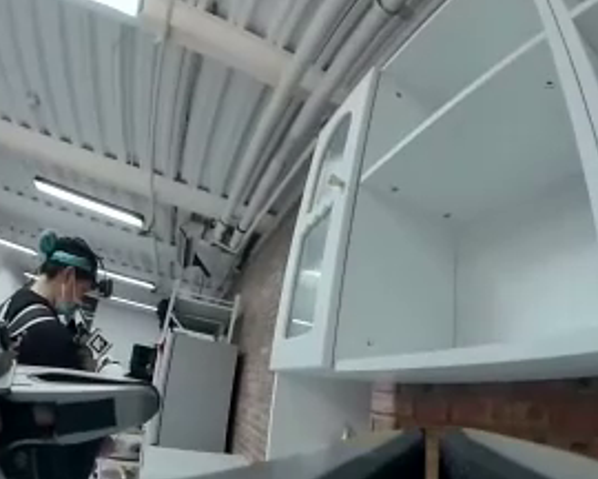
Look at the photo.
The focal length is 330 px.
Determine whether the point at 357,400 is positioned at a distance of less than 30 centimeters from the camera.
No.
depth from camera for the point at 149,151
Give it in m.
3.168 meters.
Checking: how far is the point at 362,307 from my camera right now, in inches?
20.4 inches.
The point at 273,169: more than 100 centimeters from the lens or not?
Yes.
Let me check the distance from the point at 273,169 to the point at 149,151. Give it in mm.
1523 millimeters.
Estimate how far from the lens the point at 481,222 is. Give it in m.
0.587 meters.
